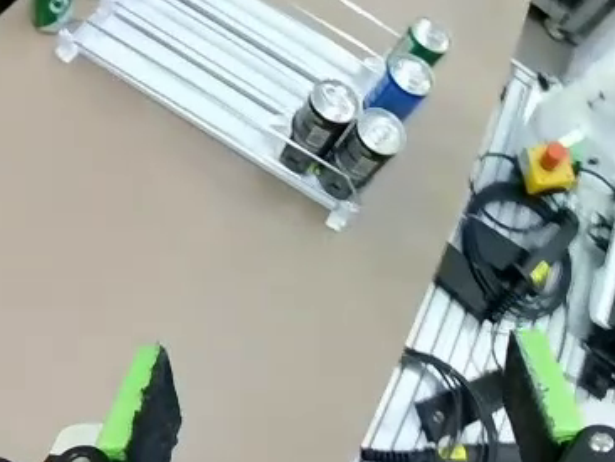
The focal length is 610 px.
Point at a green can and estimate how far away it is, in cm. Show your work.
Pixel: (425, 41)
Opposite edges: (406, 33), (439, 58)
Size in the image = √((439 - 406)² + (58 - 33)²) = 41 px
Actual size ≈ 4.6 cm
Distance = focal length × actual size / size in the image = 610 × 4.6 / 41 = 68.4 cm
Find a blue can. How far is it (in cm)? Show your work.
Pixel: (407, 81)
Opposite edges: (382, 76), (420, 99)
Size in the image = √((420 - 382)² + (99 - 76)²) = 44 px
Actual size ≈ 4.6 cm
Distance = focal length × actual size / size in the image = 610 × 4.6 / 44 = 63.8 cm
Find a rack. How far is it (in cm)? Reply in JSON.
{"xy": [199, 44], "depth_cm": 71.0}
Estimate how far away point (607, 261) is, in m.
0.920
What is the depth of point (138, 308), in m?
0.561
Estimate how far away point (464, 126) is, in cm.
80.4
